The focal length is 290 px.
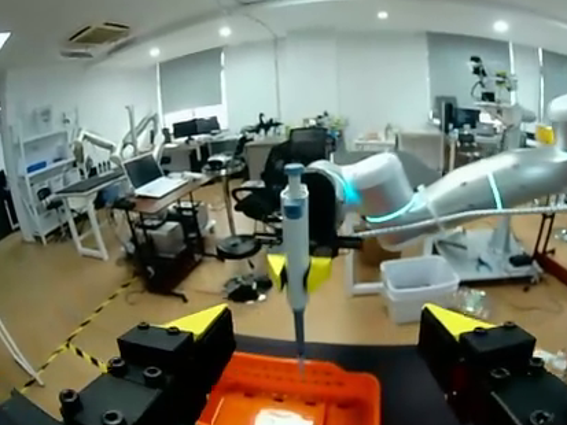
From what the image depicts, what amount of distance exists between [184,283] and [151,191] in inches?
30.25

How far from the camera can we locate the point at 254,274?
86.71 inches

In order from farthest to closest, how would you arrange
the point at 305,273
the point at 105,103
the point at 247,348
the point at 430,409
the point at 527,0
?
1. the point at 105,103
2. the point at 527,0
3. the point at 247,348
4. the point at 430,409
5. the point at 305,273

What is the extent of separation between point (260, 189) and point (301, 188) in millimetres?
1958

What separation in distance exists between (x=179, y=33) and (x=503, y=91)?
4.013 metres

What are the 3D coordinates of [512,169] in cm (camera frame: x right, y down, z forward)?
(36.8, -6.8, 36.1)

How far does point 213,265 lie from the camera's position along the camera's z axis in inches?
95.06

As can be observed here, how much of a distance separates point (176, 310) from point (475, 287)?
2.089 metres

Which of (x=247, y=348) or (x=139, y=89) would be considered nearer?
(x=247, y=348)

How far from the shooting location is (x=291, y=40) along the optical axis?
14.121ft

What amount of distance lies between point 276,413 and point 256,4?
12.556 feet

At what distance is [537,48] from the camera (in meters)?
3.172

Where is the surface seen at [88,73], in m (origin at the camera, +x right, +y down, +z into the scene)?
(-3.454, -2.286, 3.755)

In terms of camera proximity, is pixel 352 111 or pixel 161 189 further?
pixel 352 111

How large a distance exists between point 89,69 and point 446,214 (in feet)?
18.084

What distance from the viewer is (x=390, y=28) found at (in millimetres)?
3866

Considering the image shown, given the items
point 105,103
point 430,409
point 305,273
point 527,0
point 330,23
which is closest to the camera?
point 305,273

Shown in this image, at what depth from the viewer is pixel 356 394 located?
16.34 inches

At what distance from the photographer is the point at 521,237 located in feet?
6.970

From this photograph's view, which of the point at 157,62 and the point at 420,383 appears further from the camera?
the point at 157,62

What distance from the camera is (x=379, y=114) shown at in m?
4.542

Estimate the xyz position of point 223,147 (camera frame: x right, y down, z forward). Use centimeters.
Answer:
(-110.0, -115.1, 506.8)

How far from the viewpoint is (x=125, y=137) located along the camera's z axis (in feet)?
9.001
